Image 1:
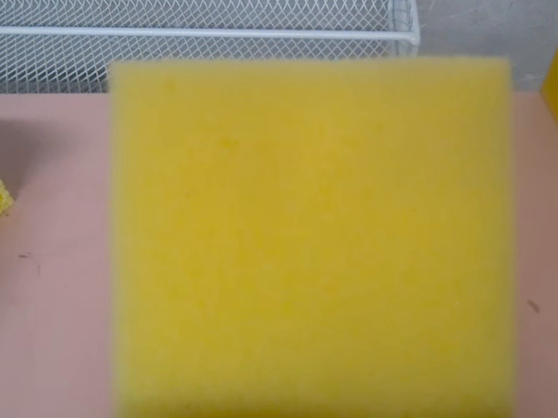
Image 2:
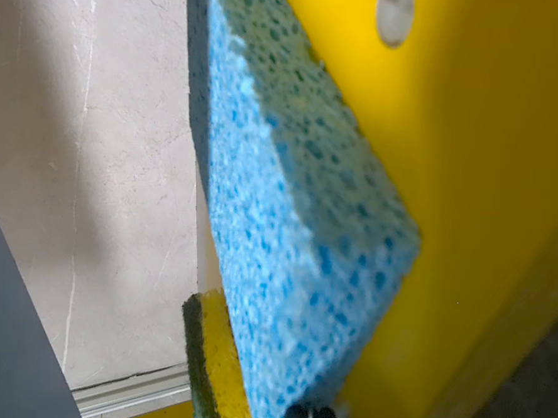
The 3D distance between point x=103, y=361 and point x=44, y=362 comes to 17.4 inches.
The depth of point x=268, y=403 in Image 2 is 3.8 inches.
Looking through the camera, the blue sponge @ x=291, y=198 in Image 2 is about 2.5 inches away.
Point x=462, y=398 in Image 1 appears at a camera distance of 2.5 inches.
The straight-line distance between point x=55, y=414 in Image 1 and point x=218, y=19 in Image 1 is 10.8 inches.
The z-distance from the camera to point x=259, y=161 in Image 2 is 3.0 inches.
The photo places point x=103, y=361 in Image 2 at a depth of 29.0 inches.
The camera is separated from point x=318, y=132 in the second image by 2.8 inches.
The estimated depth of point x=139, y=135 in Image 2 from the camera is 17.7 inches.
